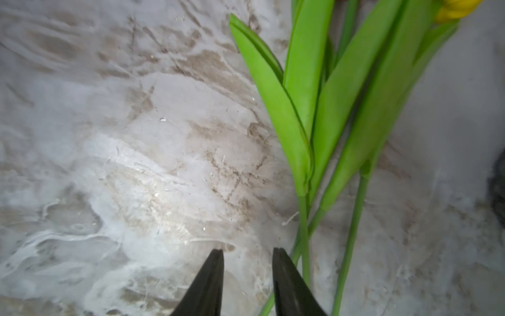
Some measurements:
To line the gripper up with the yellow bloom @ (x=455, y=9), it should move 0.114 m to the right and 0.112 m up.
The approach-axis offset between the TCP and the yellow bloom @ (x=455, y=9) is 0.060 m.
